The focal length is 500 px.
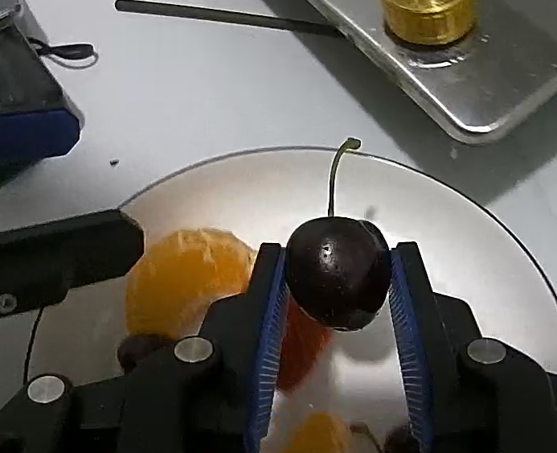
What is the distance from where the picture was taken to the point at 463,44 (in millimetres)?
174

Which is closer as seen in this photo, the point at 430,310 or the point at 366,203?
the point at 430,310

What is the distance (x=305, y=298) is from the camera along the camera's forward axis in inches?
4.61

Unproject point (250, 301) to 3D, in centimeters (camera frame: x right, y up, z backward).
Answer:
(-0.6, -1.6, -10.2)

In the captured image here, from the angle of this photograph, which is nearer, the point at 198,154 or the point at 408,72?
the point at 408,72

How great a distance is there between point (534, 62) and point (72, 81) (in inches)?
10.13

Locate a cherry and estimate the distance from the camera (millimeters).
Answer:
(336, 272), 112 millimeters

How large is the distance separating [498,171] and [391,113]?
6.5cm

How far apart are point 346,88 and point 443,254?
0.402 feet

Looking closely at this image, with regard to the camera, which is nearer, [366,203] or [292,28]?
[366,203]

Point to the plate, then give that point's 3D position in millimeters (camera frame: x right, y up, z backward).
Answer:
(513, 244), at (84, -9, -165)

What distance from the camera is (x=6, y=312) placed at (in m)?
0.095

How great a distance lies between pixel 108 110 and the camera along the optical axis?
0.871 feet

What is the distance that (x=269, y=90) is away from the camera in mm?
267

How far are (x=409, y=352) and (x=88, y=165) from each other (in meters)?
0.203

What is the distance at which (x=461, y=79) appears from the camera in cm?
16.9

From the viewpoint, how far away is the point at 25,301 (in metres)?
0.098

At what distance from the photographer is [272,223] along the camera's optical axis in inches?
8.02

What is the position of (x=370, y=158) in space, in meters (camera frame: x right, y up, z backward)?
(0.036, 0.026, -0.192)
